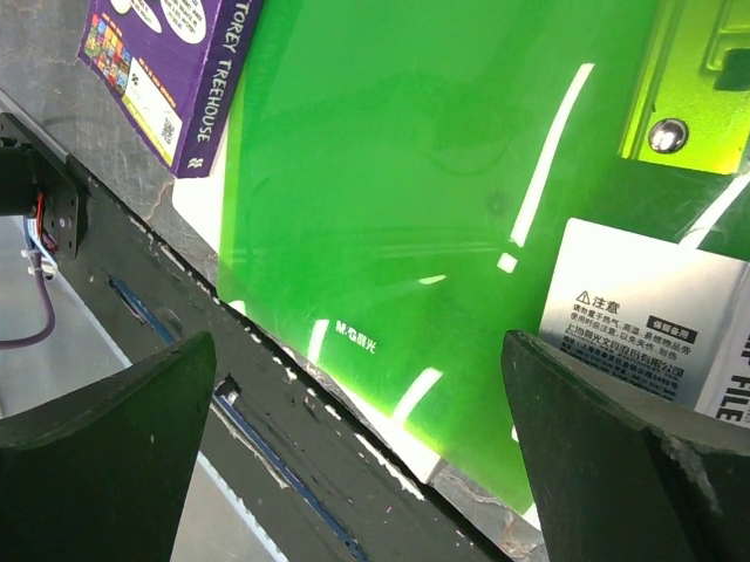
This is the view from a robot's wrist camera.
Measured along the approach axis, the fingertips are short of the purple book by 7.0 inches.
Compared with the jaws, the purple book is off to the left.
